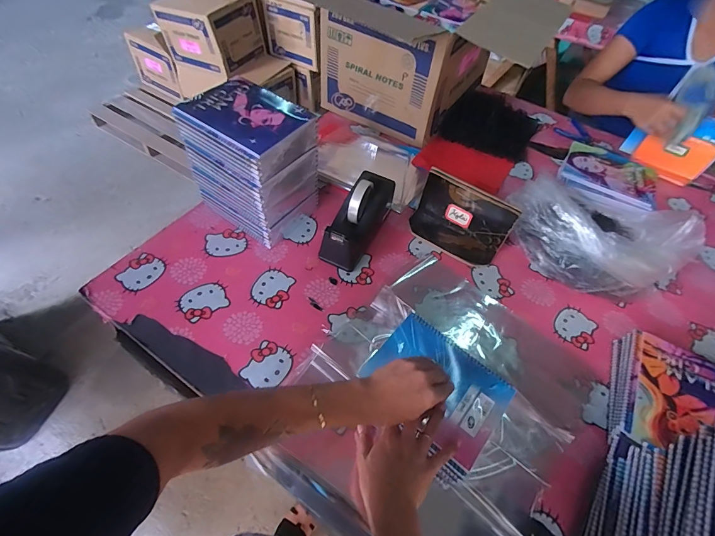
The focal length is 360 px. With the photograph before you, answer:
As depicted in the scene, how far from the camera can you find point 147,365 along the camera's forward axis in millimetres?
612

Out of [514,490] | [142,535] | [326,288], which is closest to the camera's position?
[514,490]

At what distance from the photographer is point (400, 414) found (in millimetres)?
458

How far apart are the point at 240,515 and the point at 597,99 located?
170.6cm

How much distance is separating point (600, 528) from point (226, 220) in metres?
0.810

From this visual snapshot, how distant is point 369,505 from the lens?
435mm

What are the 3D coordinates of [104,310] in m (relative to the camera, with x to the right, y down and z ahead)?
(-0.459, 0.077, 0.660)

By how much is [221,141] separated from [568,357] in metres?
0.716

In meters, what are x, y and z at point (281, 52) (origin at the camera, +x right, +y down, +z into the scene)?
(-0.473, -1.343, 2.263)

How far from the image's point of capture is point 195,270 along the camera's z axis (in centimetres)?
71.5

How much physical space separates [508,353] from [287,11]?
224.2 cm

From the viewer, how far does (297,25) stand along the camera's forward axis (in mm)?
2103

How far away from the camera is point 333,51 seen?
3.081ft

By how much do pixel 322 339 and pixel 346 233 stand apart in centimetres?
20.8

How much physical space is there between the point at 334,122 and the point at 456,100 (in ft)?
1.163

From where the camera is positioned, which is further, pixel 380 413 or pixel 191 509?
pixel 191 509

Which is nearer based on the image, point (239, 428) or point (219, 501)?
point (239, 428)

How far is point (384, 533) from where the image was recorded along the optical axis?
1.339 feet

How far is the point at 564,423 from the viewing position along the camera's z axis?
0.587 metres

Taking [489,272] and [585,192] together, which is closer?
[489,272]

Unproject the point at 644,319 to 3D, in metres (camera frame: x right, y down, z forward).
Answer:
(0.570, 0.102, 0.721)

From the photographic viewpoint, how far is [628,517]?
422mm

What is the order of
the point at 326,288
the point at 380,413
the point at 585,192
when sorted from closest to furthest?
the point at 380,413, the point at 326,288, the point at 585,192
